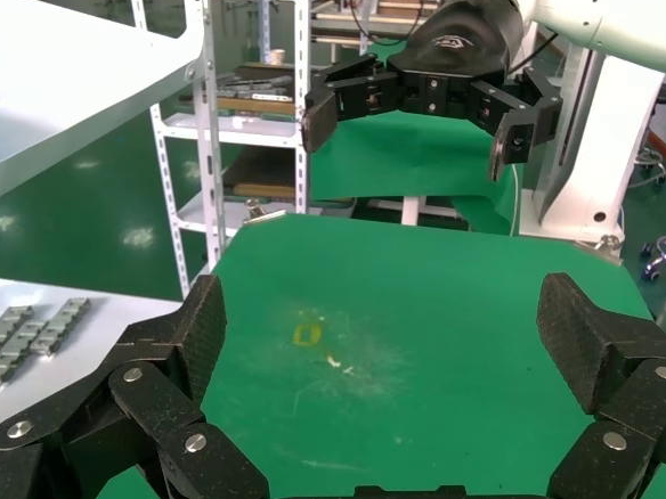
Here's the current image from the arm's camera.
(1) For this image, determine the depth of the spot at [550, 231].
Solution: About 204.0cm
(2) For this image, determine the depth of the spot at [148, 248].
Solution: About 220.4cm
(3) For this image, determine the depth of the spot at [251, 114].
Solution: About 163.4cm
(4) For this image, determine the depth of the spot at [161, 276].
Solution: About 204.2cm
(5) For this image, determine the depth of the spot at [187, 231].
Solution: About 219.1cm
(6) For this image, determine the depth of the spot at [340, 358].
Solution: About 56.2cm
